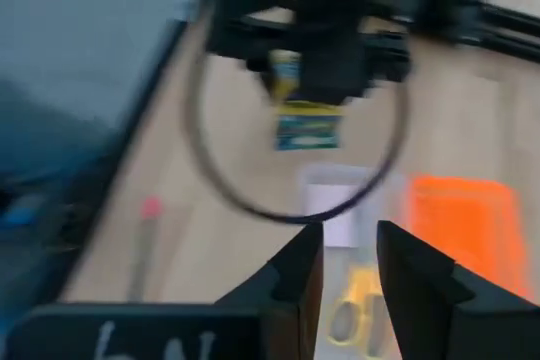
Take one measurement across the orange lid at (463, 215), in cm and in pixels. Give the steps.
Physical size ≈ 17.1 cm
Edge pixels: (409, 187), (525, 247)
Size in the image = √((525 - 409)² + (247 - 187)²) = 131 px
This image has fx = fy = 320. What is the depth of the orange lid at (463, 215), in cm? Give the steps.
Distance = focal length × physical size / size in the image = 320 × 17.1 / 131 = 41.8 cm
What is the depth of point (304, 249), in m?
0.082
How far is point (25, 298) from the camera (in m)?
0.338
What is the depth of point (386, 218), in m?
0.409
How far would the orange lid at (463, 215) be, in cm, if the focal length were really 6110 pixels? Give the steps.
Distance = focal length × physical size / size in the image = 6110 × 17.1 / 131 = 797.6 cm
